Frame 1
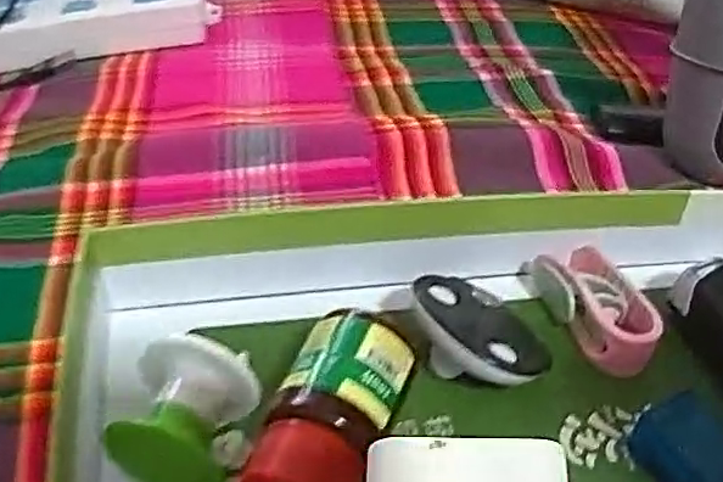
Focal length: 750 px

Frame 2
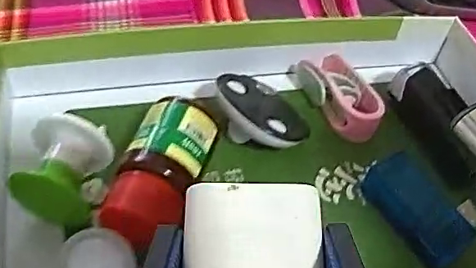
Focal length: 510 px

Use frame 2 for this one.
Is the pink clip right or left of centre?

right

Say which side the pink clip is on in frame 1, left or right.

right

